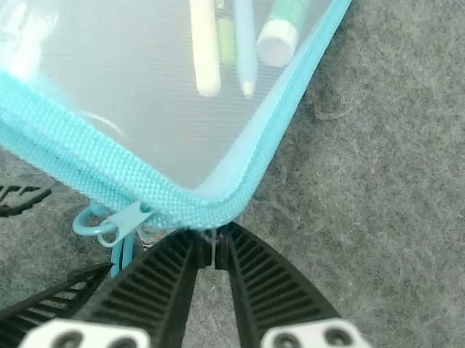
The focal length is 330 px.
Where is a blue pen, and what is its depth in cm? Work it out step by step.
Location: (243, 43)
Edge pixels: (236, 49), (255, 48)
Size in pixels = sqrt((255 - 236)^2 + (49 - 48)^2) = 19 px
Physical size: about 1.1 cm
Depth = focal length * physical size / size in pixels = 330 * 1.1 / 19 = 19.1 cm
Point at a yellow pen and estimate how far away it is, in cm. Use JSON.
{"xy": [205, 51], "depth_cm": 19.1}
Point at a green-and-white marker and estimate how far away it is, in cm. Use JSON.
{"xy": [280, 32], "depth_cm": 19.3}
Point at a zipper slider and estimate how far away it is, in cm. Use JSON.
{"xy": [124, 220], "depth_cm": 10.0}
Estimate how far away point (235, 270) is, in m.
0.101
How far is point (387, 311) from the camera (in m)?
0.221
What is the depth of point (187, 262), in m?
0.104
